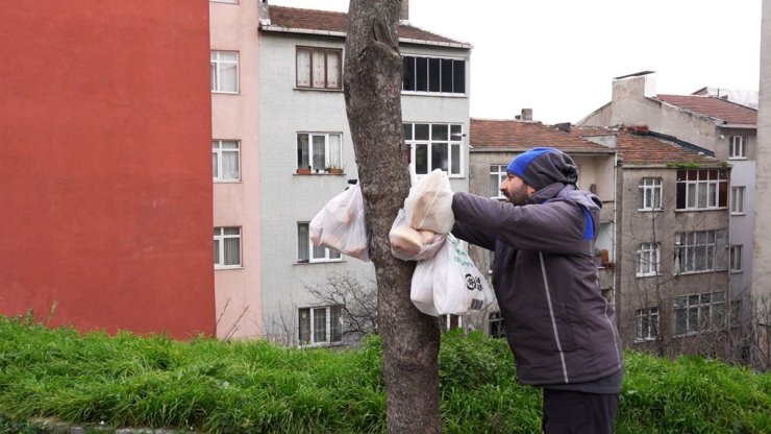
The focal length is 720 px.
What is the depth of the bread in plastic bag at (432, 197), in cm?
307.4
